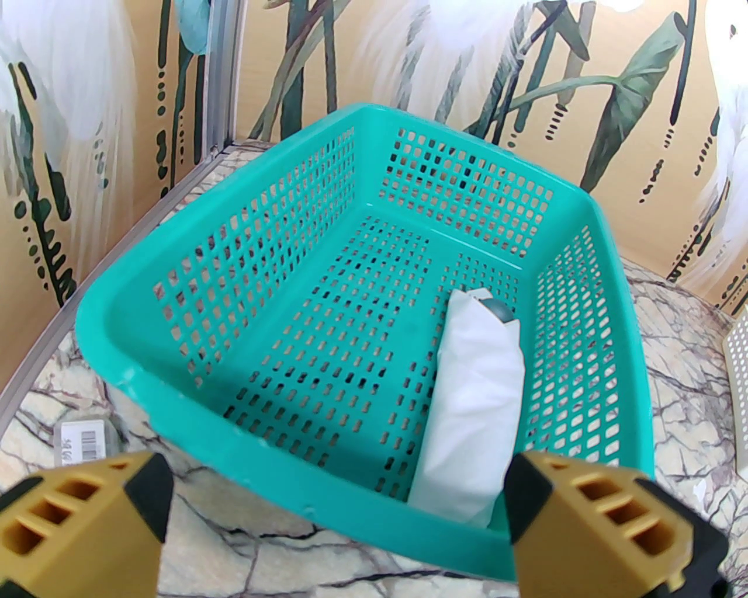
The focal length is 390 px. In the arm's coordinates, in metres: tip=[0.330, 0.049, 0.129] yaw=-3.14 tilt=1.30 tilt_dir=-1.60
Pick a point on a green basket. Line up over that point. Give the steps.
Green basket: pixel (262, 233)
Going straight down, the gripper lands at: (313, 486)
Gap right in the image ≈ -0.031 m
Gap up in the image ≈ 0.162 m
Image right, in the arm's axes = (cos(yaw), sin(yaw)) = (cos(-3.14), sin(-3.14)) = (-1.000, -0.002)
Image up, in the arm's axes = (-sin(yaw), cos(yaw)) = (0.002, -1.000)
Move = gap right · image right + gap up · image up = -0.031 · (-1.000, -0.002) + 0.162 · (0.002, -1.000) = (0.031, -0.162) m
New position = tip + move = (0.330, 0.049) + (0.031, -0.162) = (0.361, -0.113) m
Distance to move = √(0.031² + (-0.162)²) = 0.165 m
Lined up already (within 0.02 m)? 0.165 ≥ 0.02, so no
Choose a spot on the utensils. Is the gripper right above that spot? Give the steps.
Utensils: pixel (498, 312)
Going straight down, the gripper lands at: (313, 486)
Gap right in the image ≈ 0.156 m
Gap up in the image ≈ 0.164 m
Image right, in the arm's axes = (cos(yaw), sin(yaw)) = (cos(-3.14), sin(-3.14)) = (-1.000, -0.002)
Image up, in the arm's axes = (-sin(yaw), cos(yaw)) = (0.002, -1.000)
Move = gap right · image right + gap up · image up = 0.156 · (-1.000, -0.002) + 0.164 · (0.002, -1.000) = (-0.156, -0.164) m
New position = tip + move = (0.330, 0.049) + (-0.156, -0.164) = (0.174, -0.115) m
Distance to move = √((-0.156)² + (-0.164)²) = 0.226 m
Lined up (within 0.02 m)? 0.226 ≥ 0.02, so no
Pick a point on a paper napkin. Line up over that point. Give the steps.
Paper napkin: pixel (475, 409)
Going straight down, the gripper lands at: (313, 486)
Gap right in the image ≈ 0.105 m
Gap up in the image ≈ 0.071 m
Image right, in the arm's axes = (cos(yaw), sin(yaw)) = (cos(-3.14), sin(-3.14)) = (-1.000, -0.002)
Image up, in the arm's axes = (-sin(yaw), cos(yaw)) = (0.002, -1.000)
Move = gap right · image right + gap up · image up = 0.105 · (-1.000, -0.002) + 0.071 · (0.002, -1.000) = (-0.105, -0.071) m
New position = tip + move = (0.330, 0.049) + (-0.105, -0.071) = (0.225, -0.022) m
Distance to move = √((-0.105)² + (-0.071)²) = 0.127 m
Lined up already (within 0.02 m)? 0.127 ≥ 0.02, so no
